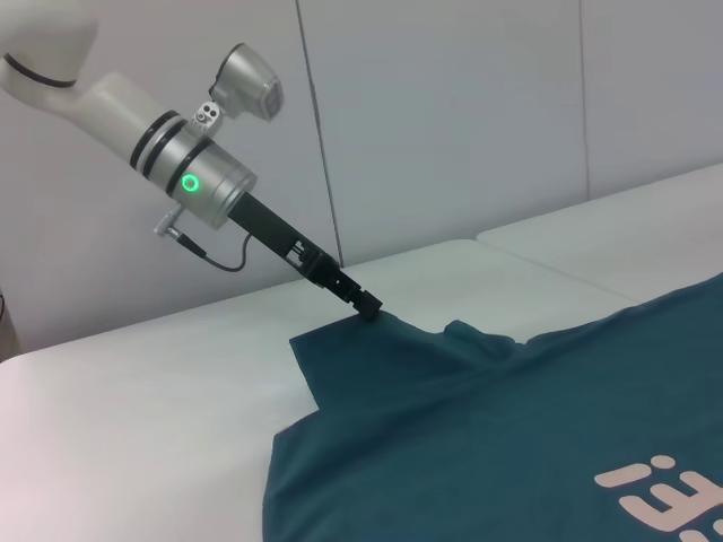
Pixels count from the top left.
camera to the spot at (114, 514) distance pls Roughly 46.4 cm
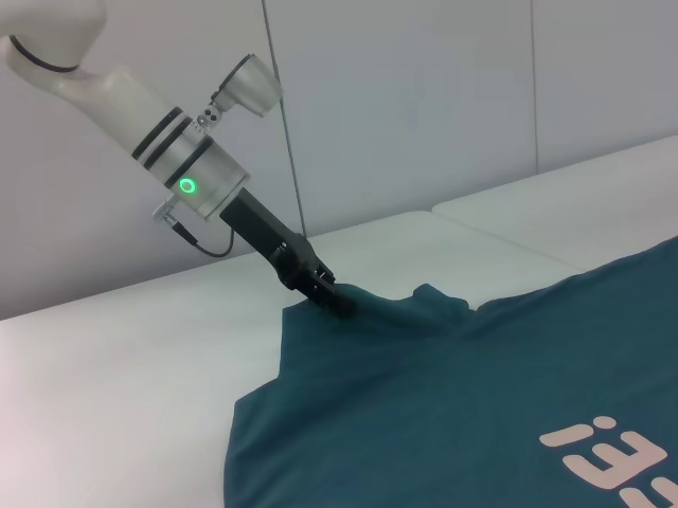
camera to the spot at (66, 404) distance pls Roughly 55.2 cm
